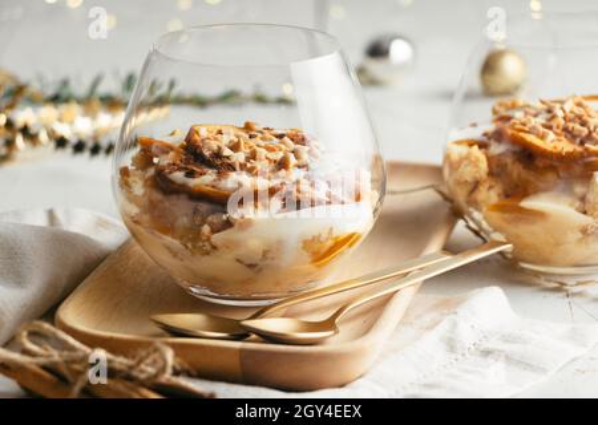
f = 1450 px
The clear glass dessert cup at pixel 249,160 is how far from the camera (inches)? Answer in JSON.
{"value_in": 21.1}
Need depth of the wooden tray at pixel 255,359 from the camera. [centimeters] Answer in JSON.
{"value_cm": 51.3}
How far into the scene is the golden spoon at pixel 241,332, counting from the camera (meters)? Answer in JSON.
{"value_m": 0.530}
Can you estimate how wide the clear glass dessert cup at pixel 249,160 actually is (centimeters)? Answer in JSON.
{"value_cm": 10.0}
